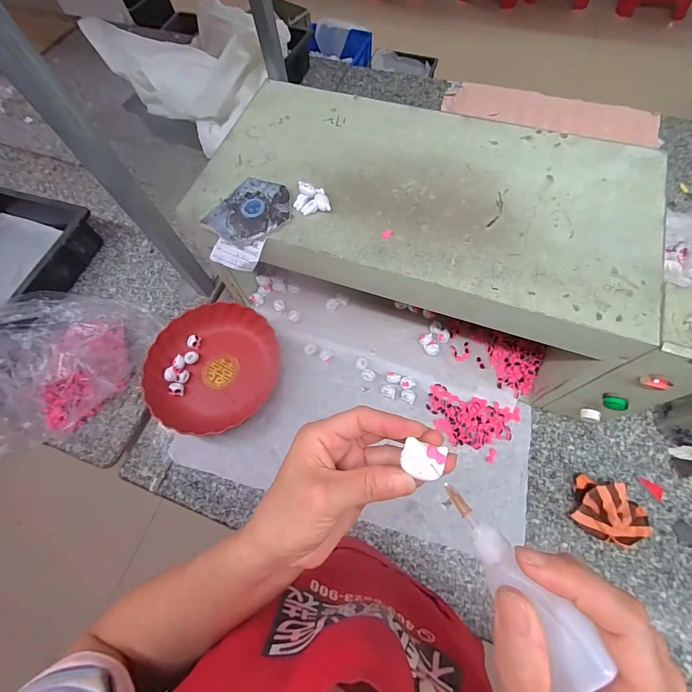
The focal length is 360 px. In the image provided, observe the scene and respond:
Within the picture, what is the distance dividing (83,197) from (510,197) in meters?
1.009

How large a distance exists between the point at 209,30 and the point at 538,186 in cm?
95.4

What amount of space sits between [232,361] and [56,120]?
43.1 cm

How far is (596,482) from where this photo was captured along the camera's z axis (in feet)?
1.883

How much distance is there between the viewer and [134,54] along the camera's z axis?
0.792 meters

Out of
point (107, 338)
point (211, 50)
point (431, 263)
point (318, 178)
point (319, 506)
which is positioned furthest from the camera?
point (211, 50)

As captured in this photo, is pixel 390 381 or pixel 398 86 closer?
pixel 390 381

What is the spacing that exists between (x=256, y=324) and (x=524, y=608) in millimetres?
612

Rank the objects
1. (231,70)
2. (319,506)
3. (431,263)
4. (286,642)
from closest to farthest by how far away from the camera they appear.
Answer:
(319,506), (286,642), (431,263), (231,70)

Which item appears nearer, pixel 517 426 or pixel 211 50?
pixel 517 426

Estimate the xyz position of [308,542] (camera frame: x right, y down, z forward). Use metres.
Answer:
(-0.022, 0.114, 0.211)

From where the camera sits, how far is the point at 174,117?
0.813 meters

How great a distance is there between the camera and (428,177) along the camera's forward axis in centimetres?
46.1

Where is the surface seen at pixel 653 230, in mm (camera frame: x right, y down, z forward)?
(364, -137, 411)

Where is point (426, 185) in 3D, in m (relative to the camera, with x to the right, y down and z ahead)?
(0.105, -0.209, 0.456)

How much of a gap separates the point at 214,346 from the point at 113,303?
21.6cm

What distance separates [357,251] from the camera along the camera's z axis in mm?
427

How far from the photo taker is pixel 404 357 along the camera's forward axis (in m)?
0.663

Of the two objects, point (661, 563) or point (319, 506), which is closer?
point (319, 506)

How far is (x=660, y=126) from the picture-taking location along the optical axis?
86.0 centimetres

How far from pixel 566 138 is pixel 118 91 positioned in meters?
1.191

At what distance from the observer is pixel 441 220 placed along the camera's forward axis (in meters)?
0.435

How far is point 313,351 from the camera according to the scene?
26.94 inches
